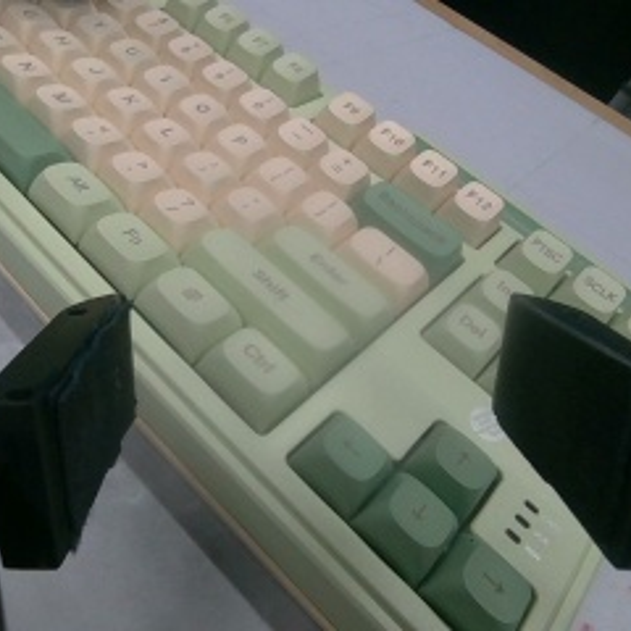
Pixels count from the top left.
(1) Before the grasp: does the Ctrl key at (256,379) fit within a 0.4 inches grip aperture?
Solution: No
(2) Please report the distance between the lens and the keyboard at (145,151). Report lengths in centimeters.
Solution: 17.5 centimeters
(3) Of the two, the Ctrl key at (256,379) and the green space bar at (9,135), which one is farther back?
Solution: The green space bar
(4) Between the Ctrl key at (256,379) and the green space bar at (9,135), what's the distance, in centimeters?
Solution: 10.0 centimeters
